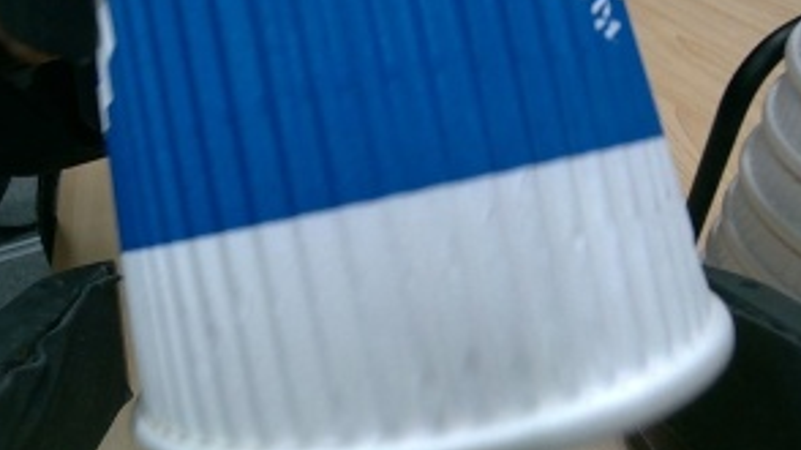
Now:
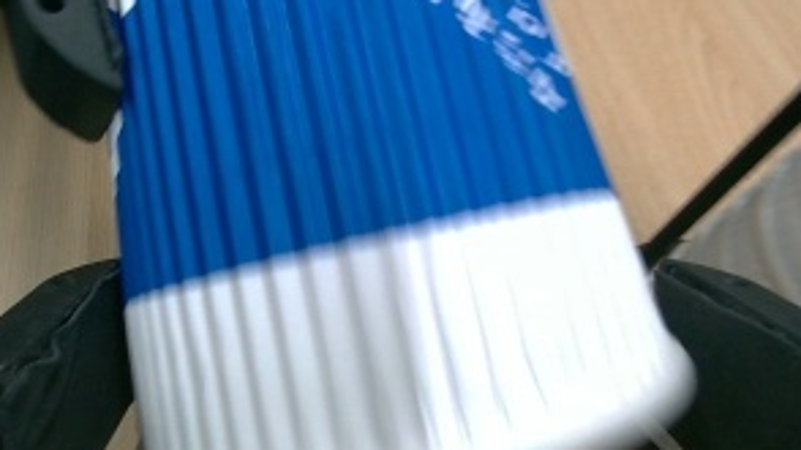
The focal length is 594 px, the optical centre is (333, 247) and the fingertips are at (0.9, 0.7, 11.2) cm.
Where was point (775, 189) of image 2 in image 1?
[731, 204]
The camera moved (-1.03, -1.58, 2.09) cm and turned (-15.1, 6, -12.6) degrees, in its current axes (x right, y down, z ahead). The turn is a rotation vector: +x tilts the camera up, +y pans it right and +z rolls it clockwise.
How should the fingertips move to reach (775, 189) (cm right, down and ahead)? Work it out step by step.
Match in image 1: (731, 204)
Lens distortion: small
Corrected for the turn = (731, 204) rotated by (15.1, -6, 12.6) degrees = (675, 130)
Parallax in x = 675 - 775 = -100 px
Pixels from centre = 675 - 333 = 342 px
Depth = (focal length × move right - pixels from centre × move ahead) / parallax = (594 × (-1.03) - 342 × 2.09) / (-100) = (-611.82 - 714.78) / (-100) = -1326.6 / (-100) = 13.3 cm
Right of the camera = (x - centre x) × depth / focal length = (775 - 333) × 13.3 / 594 = 9.9 cm
Down from the camera = (y - centre y) × depth / focal length = (189 - 247) × 13.3 / 594 = -1.3 cm
From the fingertips = (right, down, depth) - fingertips = (9.9, -1.3, 13.3) - (0.9, 0.7, 11.2) = (9.0, -2.0, 2.1) cm
Between the fingers? no
